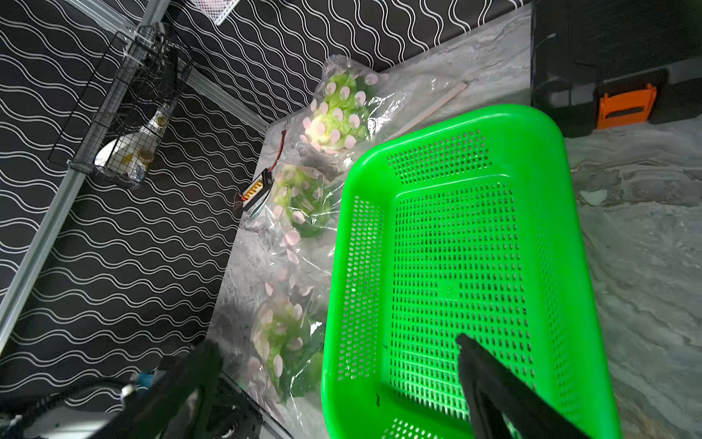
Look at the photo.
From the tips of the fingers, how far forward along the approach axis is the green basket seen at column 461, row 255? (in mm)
224mm

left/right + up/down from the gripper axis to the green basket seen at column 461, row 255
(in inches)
right 6.6in, then down 4.4in

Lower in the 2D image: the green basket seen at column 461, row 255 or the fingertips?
the fingertips

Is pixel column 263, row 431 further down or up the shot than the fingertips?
down

